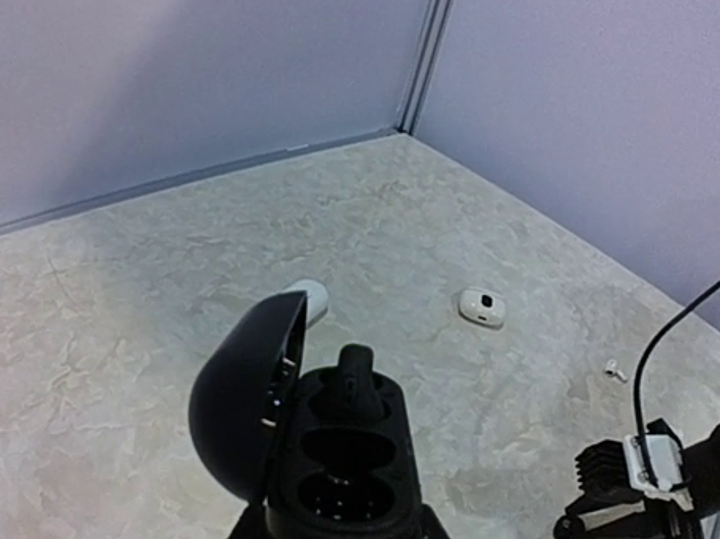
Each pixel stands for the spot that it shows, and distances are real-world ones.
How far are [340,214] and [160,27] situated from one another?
0.320 metres

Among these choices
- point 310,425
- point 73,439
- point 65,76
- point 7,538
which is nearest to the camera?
point 310,425

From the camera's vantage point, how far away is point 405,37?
2.931 ft

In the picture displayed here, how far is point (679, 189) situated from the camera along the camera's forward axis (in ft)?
2.421

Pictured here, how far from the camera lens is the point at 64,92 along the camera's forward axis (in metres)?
0.499

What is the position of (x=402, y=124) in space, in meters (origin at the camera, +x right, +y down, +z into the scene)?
(0.084, -0.285, 1.036)

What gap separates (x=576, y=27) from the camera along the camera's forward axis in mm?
761

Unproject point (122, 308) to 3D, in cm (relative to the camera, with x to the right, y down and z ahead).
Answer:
(-21.8, 3.7, 46.5)

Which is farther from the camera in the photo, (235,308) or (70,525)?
(235,308)

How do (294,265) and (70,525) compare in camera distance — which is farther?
(294,265)

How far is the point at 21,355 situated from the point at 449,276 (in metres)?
0.465

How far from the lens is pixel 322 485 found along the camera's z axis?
0.077 meters

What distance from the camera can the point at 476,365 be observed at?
524 mm

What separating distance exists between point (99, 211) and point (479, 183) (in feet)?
1.942

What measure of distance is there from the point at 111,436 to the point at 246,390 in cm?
34.4

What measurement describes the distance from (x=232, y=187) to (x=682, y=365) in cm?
62.8

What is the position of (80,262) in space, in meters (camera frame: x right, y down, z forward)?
(-0.282, -0.006, 0.496)

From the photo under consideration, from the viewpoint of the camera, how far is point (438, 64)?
957 mm

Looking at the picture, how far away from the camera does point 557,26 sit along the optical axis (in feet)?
2.565

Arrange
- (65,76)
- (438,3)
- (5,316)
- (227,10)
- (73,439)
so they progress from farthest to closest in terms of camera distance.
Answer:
1. (438,3)
2. (227,10)
3. (65,76)
4. (5,316)
5. (73,439)

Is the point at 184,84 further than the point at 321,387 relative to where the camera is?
Yes

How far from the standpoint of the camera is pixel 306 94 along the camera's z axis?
793 mm

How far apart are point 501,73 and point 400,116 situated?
0.228 m
